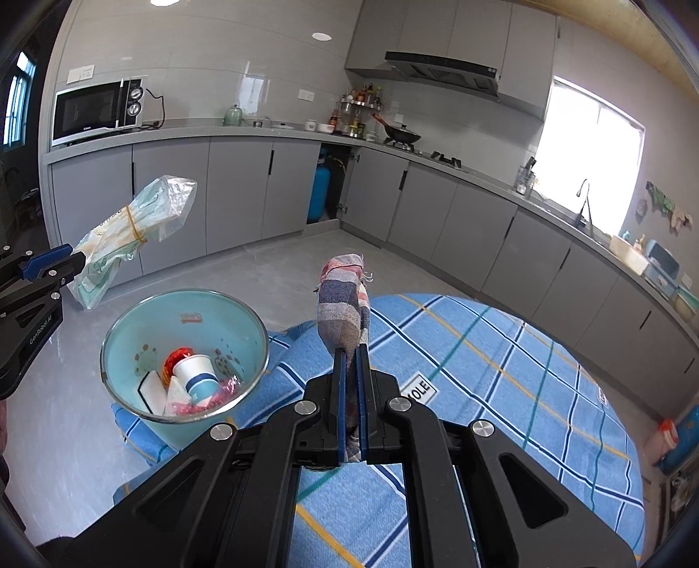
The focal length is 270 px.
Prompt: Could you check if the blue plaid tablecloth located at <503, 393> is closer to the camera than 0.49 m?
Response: yes

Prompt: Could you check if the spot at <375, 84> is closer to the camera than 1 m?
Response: no

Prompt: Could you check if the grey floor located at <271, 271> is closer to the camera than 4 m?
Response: yes

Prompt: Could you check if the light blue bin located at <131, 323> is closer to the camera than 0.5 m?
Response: yes

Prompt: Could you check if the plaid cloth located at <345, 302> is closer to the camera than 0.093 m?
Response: no

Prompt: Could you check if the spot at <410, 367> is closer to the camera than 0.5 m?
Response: yes

